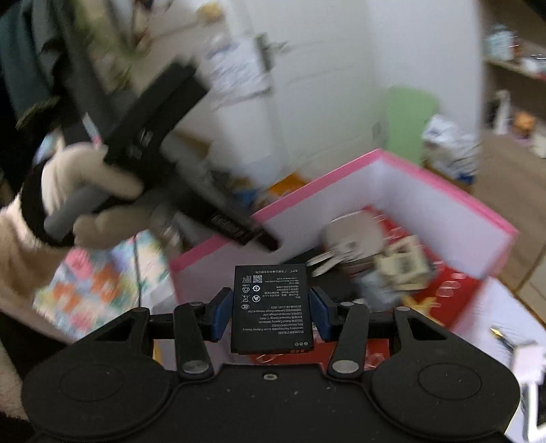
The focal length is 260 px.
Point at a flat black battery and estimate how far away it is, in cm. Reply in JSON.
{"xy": [272, 308], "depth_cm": 11.9}
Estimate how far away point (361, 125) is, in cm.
152.6
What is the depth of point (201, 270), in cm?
25.7
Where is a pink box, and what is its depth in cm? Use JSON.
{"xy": [443, 191], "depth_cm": 23.2}
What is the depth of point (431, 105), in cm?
111.0
